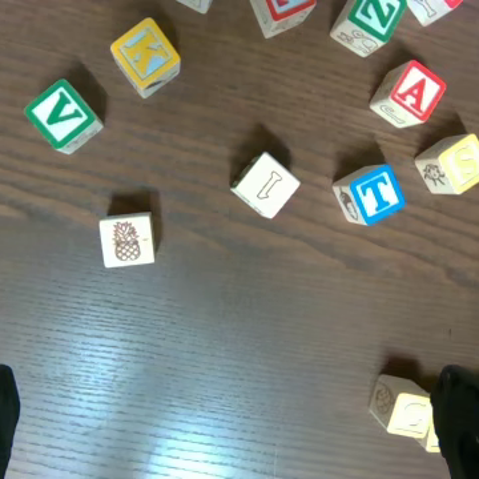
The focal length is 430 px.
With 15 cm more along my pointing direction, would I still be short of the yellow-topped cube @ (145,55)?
Yes.
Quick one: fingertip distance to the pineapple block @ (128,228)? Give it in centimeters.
17.9 cm.
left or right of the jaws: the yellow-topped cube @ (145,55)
Left.
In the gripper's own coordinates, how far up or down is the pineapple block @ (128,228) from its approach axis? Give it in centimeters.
Down: 3.6 cm.
